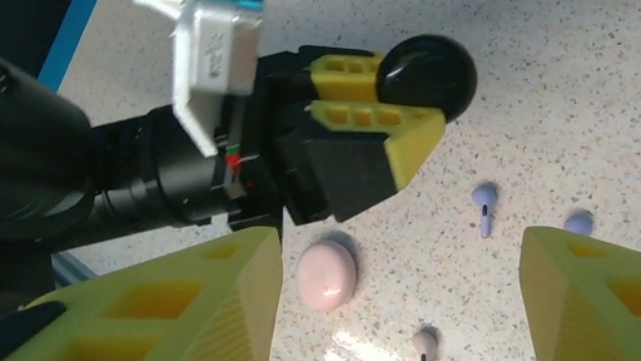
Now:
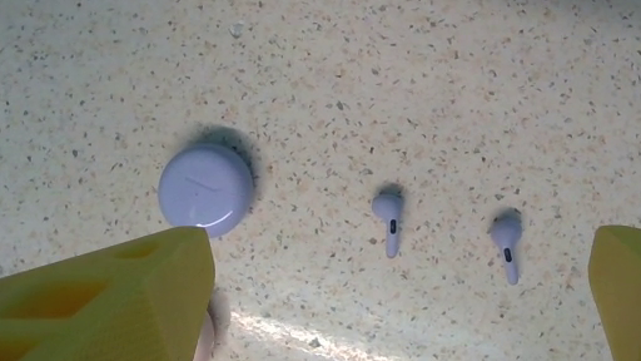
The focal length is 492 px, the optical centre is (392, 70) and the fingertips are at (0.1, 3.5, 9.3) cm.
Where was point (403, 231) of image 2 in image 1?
[496, 219]
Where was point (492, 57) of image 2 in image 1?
[573, 88]
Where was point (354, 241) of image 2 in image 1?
[459, 223]
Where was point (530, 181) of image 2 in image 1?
[601, 188]
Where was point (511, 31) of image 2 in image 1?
[590, 69]
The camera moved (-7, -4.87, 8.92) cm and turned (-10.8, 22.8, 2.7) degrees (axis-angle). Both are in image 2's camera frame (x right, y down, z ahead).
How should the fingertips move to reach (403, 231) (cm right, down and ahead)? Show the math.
Match in image 1: (496, 219)
Lens distortion: small
Corrected for the turn = (496, 219) rotated by (10.8, -22.8, -2.7) degrees = (301, 120)
Shift in y = 120 - 231 = -111 px
Pixels from centre = 120 - 70 = 50 px
Depth = (focal length · move down - pixels from centre · move ahead) / shift = (492 · (-4.87) - 50 · 8.92) / (-111) = (-2396.04 - 446) / (-111) = -2842.04 / (-111) = 25.6 cm
Right of the camera = (x - centre x) · depth / focal length = (403 - 392) · 25.6 / 492 = 0.6 cm
Down from the camera = (y - centre y) · depth / focal length = (231 - 70) · 25.6 / 492 = 8.4 cm
Offset = (right, down, depth) - fingertips = (0.6, 8.4, 25.6) - (0.1, 3.5, 9.3) = (0.5, 4.9, 16.3) cm
Between the fingers? no
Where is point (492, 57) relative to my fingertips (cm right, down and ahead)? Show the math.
Match in image 1: (573, 88)
Lens distortion: small
Corrected for the turn = (573, 88) rotated by (10.8, -22.8, -2.7) degrees = (368, -8)
Shift in x = 368 - 492 = -124 px
Pixels from centre = 368 - 392 = -24 px
Depth = (focal length · move right - pixels from centre · move ahead) / shift = (492 · (-7) - (-24) · 8.92) / (-124) = (-3444 - (-214.08)) / (-124) = -3229.92 / (-124) = 26.0 cm
Right of the camera = (x - centre x) · depth / focal length = (492 - 392) · 26.0 / 492 = 5.3 cm
Down from the camera = (y - centre y) · depth / focal length = (57 - 70) · 26.0 / 492 = -0.7 cm
Offset = (right, down, depth) - fingertips = (5.3, -0.7, 26.0) - (0.1, 3.5, 9.3) = (5.2, -4.2, 16.7) cm
Between the fingers? no
